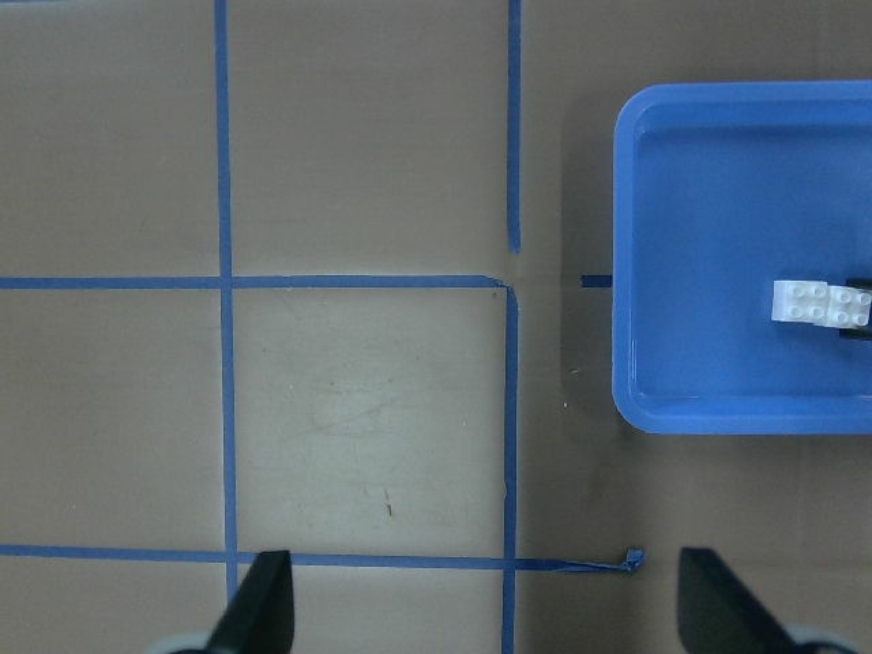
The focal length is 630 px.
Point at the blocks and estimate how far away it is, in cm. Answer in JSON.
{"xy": [818, 301], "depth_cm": 48.8}
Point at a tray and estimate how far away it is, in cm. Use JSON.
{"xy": [737, 414], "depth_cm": 49.2}
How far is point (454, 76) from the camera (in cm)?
51.5
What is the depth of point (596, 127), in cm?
51.1
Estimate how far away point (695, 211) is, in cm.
50.9
